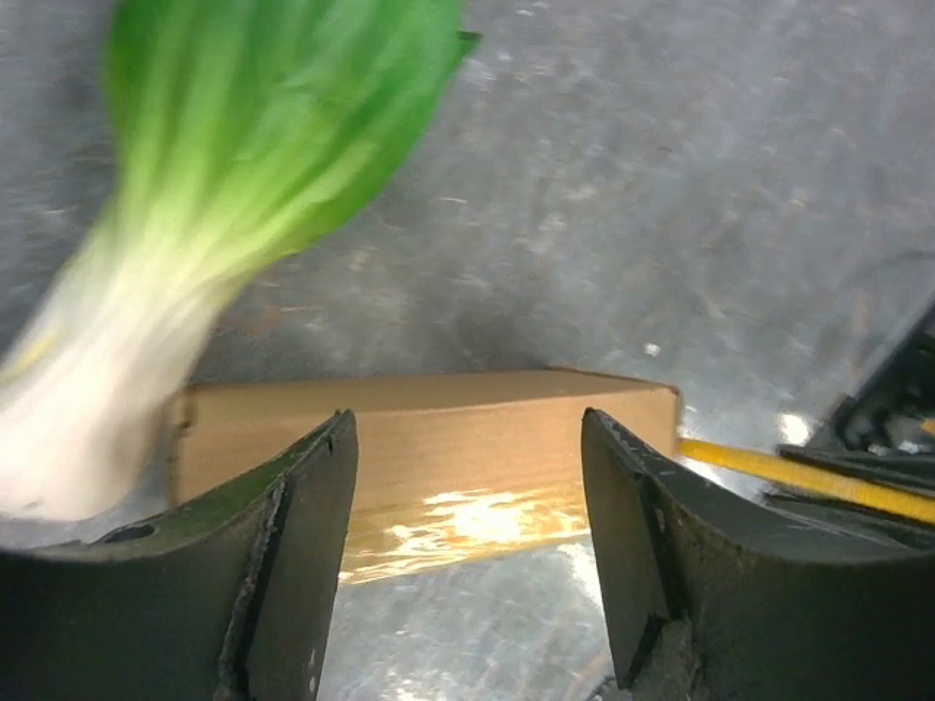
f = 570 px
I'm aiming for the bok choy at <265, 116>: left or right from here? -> Left
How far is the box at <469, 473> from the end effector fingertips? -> 0.046 metres
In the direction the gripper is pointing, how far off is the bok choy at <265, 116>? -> 0.086 metres
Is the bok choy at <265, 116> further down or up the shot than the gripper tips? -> Up
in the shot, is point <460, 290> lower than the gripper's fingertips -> No
